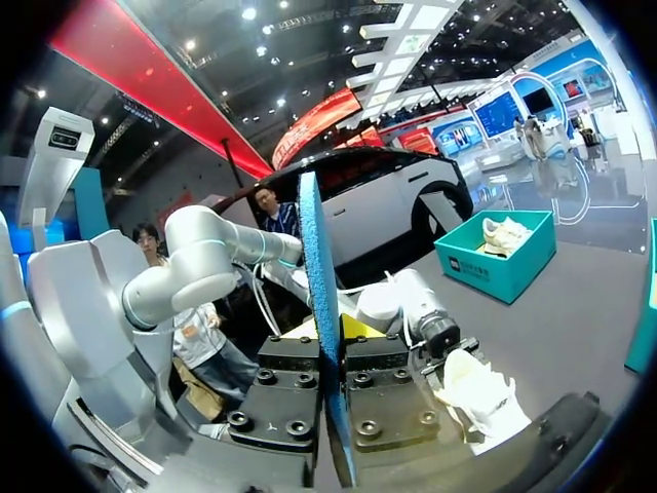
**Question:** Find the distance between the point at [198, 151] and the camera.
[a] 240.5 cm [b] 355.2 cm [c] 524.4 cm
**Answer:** c

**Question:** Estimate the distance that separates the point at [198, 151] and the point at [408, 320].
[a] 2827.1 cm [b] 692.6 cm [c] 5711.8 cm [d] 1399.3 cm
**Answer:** b

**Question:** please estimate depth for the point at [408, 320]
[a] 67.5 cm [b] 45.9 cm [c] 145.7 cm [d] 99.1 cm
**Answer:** b

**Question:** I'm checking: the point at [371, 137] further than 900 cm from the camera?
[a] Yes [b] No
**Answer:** b

